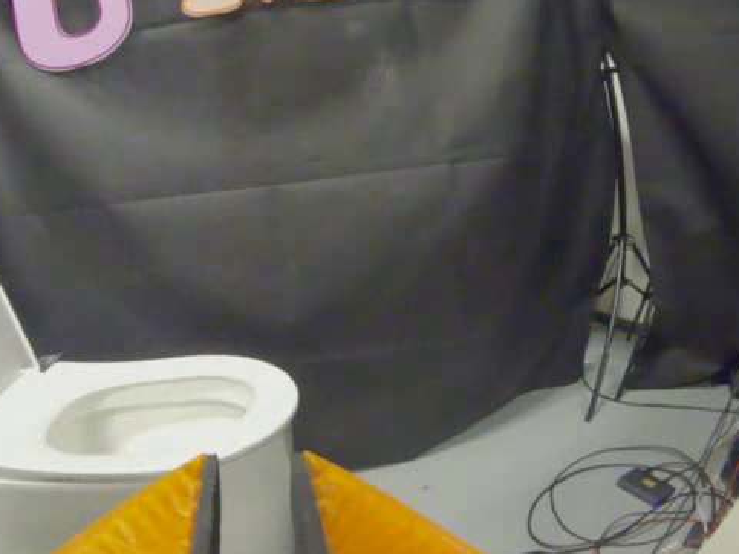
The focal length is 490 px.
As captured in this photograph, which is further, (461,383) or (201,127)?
(461,383)

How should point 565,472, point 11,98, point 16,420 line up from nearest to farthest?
point 16,420, point 11,98, point 565,472

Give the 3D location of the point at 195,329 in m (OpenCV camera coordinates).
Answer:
(-0.316, 0.116, 0.864)

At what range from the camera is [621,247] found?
1.077 m

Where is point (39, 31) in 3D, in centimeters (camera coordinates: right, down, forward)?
(-58.7, -52.4, 64.6)

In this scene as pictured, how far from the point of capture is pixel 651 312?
1.106m

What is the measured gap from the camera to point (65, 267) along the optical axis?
781mm

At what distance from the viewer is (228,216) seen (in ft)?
2.663

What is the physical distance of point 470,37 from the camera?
81.2cm

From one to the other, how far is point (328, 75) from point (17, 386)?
2.613 ft

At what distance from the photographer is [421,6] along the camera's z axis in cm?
78.3

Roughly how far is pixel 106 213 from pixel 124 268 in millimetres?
120

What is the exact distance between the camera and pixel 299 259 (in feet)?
2.822

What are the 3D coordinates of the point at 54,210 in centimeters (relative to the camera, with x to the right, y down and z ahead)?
(-56.1, -13.2, 74.9)

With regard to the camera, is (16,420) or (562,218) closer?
(16,420)

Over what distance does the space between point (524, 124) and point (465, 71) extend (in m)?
0.162

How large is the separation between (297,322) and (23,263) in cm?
54.2

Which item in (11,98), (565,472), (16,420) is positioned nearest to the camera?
(16,420)

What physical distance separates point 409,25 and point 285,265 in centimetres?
55.5

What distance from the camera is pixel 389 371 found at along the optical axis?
3.219ft

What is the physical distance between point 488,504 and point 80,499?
689 mm

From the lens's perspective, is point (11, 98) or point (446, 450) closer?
point (11, 98)

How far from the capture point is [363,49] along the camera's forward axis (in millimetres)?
784
